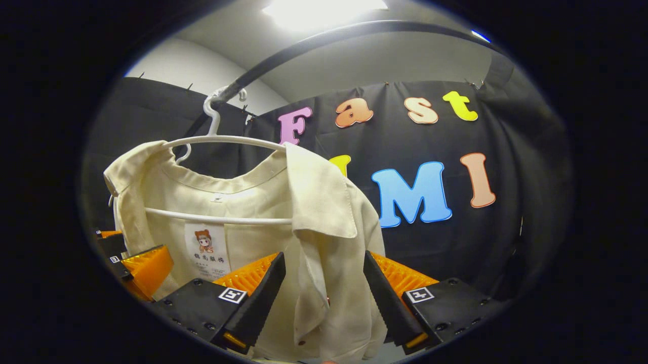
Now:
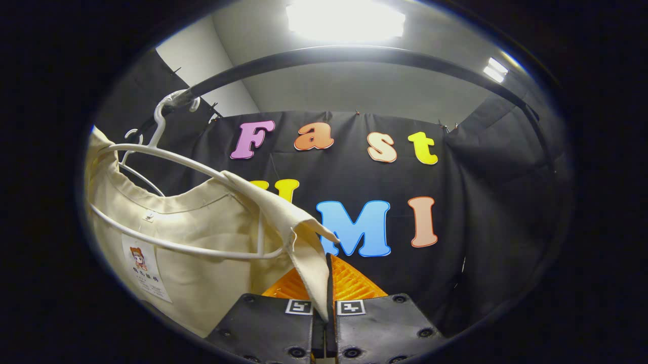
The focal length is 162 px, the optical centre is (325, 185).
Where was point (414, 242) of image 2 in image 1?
[473, 203]
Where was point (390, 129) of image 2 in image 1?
[423, 93]
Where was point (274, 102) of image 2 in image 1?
[301, 94]
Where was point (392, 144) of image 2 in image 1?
[429, 106]
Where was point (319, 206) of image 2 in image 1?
[374, 176]
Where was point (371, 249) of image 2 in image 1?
[432, 214]
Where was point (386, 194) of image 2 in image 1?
[437, 155]
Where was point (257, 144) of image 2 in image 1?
[300, 131]
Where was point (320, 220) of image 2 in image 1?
[378, 190]
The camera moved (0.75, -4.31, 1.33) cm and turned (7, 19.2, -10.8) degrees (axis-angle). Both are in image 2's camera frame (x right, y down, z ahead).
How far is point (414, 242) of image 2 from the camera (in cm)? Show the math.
Match in image 1: (473, 203)
Lens distortion: too large to triangulate
Depth: about 63.2 cm
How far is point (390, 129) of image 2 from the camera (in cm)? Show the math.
Match in image 1: (423, 93)
Lens distortion: too large to triangulate
Depth: about 94.5 cm
